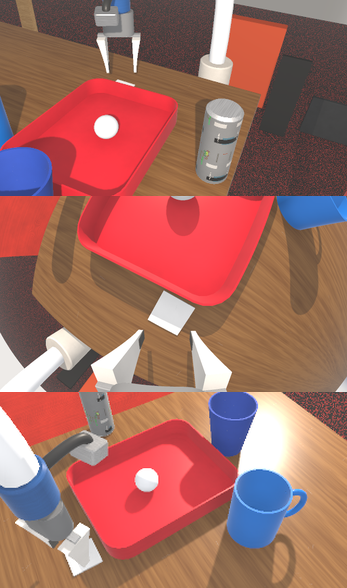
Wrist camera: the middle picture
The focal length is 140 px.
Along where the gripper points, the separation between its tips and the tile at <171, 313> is 0.03 m.
